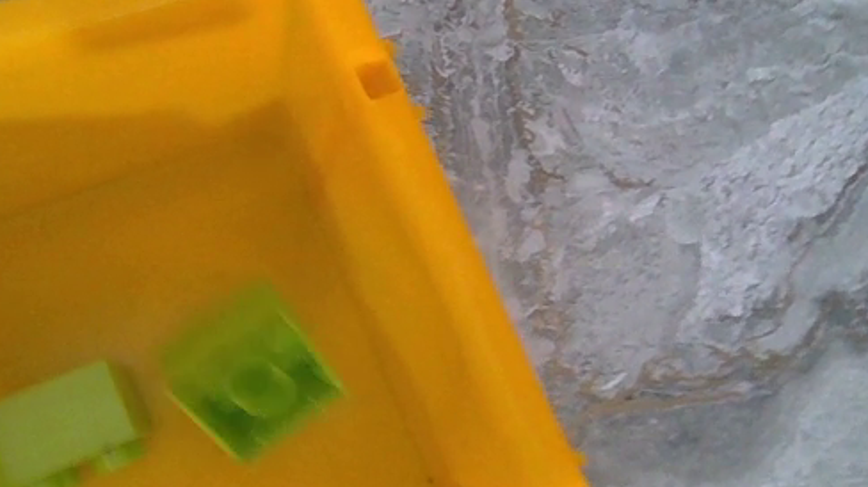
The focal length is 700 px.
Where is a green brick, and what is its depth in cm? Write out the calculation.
Position in the image: (248, 375)
Endpoints: (193, 415), (302, 335)
Size in pixels = √((302 - 193)² + (415 - 335)²) = 135 px
Actual size ≈ 3.2 cm
Distance from the camera = focal length · actual size / size in pixels = 700 · 3.2 / 135 = 16.6 cm
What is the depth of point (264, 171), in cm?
19.8
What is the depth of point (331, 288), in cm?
19.8
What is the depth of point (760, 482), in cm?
22.4
